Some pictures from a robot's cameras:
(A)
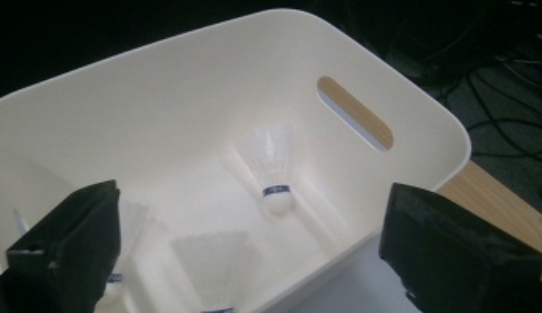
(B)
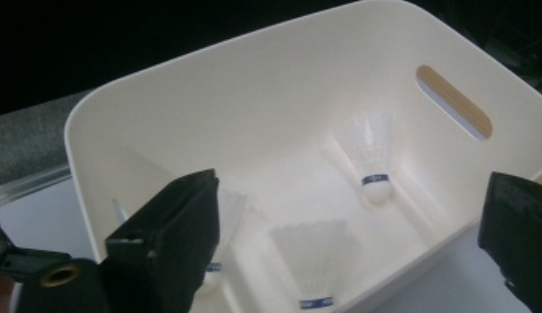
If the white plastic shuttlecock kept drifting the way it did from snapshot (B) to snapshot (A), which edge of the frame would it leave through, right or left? left
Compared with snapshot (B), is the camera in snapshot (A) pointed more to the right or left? right
